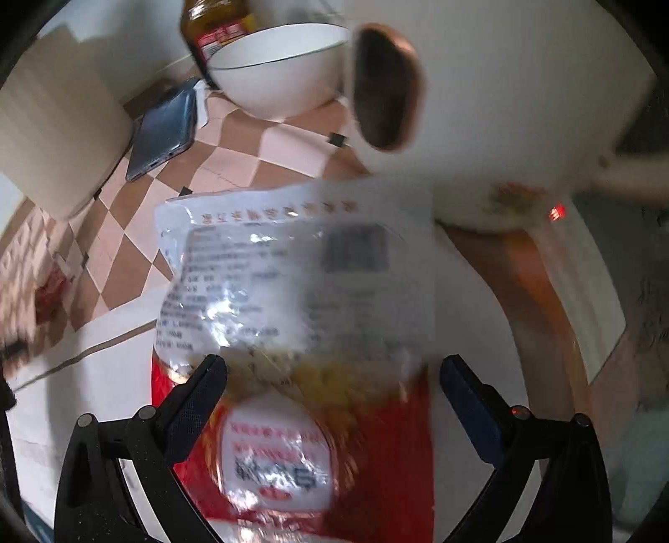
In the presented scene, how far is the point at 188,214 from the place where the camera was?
13.1 centimetres

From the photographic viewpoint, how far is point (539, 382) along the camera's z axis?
0.101m

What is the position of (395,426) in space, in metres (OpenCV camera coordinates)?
(0.027, 0.061, 0.097)

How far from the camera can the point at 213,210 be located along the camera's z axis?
5.09 inches

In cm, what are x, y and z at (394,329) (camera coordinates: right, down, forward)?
(2.7, 2.0, 11.1)

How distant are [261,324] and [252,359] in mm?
17

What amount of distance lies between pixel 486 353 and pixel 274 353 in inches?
4.03

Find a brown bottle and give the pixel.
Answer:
(213, 29)

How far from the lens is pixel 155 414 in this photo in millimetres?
62

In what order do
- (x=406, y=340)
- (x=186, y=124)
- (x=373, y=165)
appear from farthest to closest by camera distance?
(x=186, y=124) → (x=373, y=165) → (x=406, y=340)

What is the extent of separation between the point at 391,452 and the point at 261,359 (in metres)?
0.072

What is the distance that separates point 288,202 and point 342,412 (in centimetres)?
10.4

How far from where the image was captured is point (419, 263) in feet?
0.389

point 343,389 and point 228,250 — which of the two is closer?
point 343,389

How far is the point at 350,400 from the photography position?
0.102 m

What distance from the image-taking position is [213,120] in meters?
0.177

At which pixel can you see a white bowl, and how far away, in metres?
(280, 69), 0.117 metres

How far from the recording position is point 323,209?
12.6 cm
